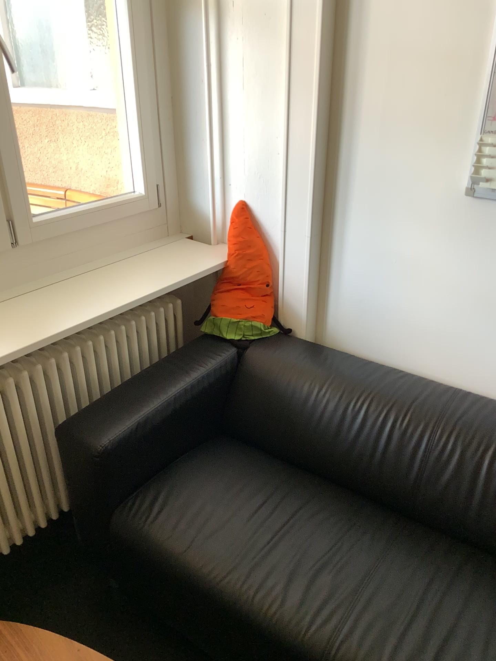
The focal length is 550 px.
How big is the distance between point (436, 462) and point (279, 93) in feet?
4.04

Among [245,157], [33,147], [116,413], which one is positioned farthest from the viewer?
[33,147]

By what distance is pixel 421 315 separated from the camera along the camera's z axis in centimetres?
176

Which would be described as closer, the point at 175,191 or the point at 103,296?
the point at 103,296

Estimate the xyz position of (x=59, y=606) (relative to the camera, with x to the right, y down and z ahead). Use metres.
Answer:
(-0.60, 0.90, 1.74)

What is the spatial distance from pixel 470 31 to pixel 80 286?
1.33 m

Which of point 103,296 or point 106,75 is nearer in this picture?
point 103,296

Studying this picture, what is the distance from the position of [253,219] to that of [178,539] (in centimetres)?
114

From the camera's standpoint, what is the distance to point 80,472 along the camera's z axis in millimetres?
1569

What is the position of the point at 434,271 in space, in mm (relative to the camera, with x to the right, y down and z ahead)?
(574, -160, 1678)

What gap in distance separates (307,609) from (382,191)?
1.19 m

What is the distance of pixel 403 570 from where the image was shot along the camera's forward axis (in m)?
1.39

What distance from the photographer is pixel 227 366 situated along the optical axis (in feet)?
6.33

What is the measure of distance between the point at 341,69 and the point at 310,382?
963 mm

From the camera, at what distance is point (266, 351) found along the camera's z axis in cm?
191

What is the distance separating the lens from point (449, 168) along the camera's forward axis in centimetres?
153

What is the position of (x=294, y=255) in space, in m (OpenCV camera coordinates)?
(0.17, -0.24, 1.92)

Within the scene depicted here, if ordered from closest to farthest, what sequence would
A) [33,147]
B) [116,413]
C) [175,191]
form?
[116,413] < [175,191] < [33,147]

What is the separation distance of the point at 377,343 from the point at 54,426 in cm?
112

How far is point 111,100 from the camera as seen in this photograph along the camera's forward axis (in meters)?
2.28

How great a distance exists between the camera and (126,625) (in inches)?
67.0

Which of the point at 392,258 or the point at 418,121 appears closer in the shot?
the point at 418,121

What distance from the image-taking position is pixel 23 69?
2.34 m
